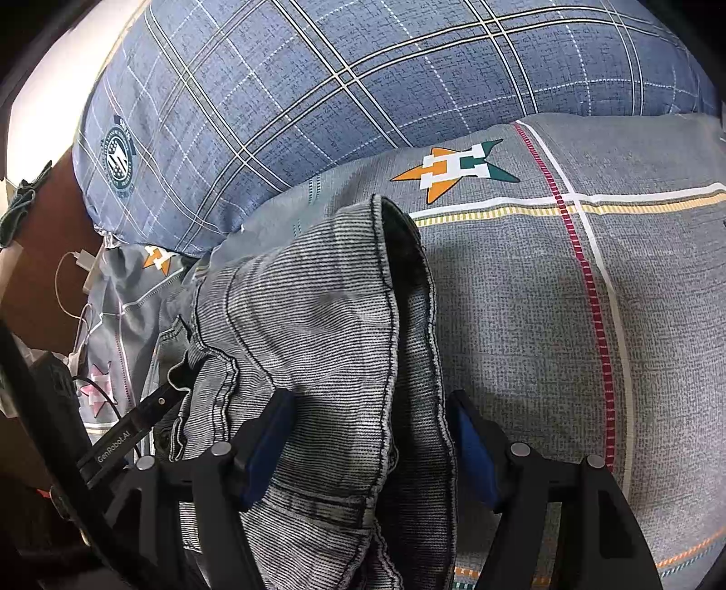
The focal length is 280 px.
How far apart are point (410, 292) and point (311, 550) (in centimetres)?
11.1

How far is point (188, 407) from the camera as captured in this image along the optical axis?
0.488ft

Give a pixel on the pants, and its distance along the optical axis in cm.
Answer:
(308, 317), 10.6 cm

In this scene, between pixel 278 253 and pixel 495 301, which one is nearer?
pixel 278 253

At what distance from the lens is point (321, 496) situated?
8.9cm

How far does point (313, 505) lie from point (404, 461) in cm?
4.0

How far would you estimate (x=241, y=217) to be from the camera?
382mm

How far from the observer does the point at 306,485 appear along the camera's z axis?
3.72 inches

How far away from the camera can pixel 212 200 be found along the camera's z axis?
0.35 m

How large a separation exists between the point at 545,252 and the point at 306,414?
143 millimetres

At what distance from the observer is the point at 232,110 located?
0.788ft

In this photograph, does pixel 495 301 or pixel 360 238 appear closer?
pixel 360 238

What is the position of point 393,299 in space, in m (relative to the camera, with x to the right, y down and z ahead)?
(0.009, -0.006, 0.094)

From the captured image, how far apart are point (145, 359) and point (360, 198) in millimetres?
436

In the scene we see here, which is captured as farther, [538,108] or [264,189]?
[264,189]

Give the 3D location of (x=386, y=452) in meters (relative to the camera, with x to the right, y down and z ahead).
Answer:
(0.006, 0.045, 0.085)

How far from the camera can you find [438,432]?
0.09 m

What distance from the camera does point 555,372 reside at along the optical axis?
104 mm
